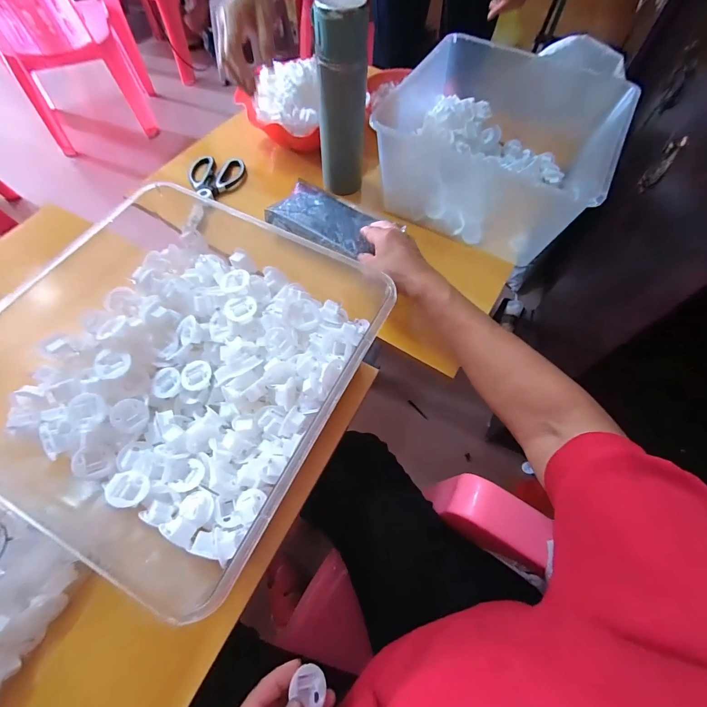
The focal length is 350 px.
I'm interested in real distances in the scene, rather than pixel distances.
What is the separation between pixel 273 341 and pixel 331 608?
0.387 m

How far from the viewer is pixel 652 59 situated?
3.035 feet

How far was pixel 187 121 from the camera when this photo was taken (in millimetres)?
1908

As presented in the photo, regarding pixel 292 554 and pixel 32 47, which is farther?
pixel 32 47

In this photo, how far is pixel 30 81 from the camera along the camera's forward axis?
3.937 ft

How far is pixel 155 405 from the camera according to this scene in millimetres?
375

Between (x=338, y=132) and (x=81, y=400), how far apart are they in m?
0.474

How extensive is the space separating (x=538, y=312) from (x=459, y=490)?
2.388 feet

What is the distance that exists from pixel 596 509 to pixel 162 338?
1.374ft

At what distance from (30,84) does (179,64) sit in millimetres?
614

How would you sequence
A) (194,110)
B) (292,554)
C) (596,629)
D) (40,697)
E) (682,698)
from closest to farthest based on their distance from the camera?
1. (682,698)
2. (596,629)
3. (40,697)
4. (292,554)
5. (194,110)

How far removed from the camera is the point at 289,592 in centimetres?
68.4

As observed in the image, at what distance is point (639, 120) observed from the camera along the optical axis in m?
0.898

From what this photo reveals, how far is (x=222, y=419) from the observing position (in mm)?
363

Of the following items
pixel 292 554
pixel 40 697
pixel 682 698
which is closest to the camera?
pixel 682 698

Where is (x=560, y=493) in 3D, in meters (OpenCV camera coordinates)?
(0.158, 0.107, 0.267)

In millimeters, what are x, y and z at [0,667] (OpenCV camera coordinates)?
(-291, 259, 288)

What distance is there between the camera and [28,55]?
1125 millimetres

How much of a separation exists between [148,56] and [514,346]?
2370mm

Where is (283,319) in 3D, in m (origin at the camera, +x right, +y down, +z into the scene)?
(-0.070, -0.034, 0.354)

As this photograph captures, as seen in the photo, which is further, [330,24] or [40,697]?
[330,24]

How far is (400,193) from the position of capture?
53.1 centimetres

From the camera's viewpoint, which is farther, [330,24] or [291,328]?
[330,24]
